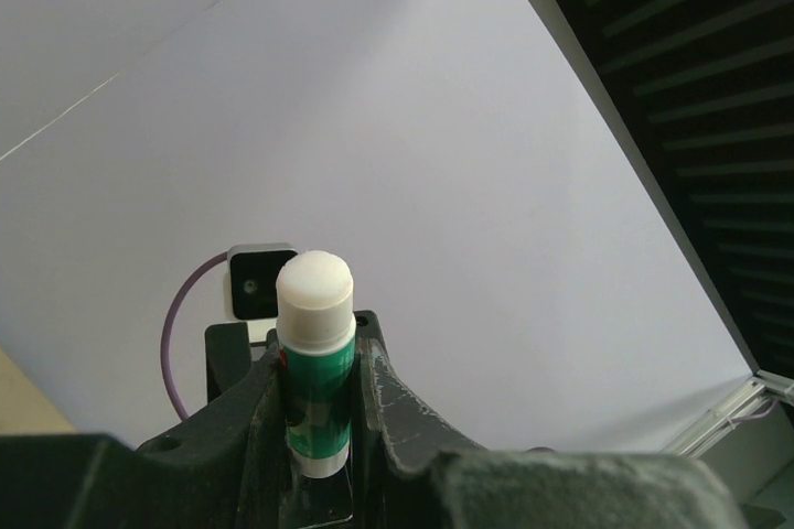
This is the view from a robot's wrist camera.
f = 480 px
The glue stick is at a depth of 10.5 cm.
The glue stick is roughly 1.7 cm across.
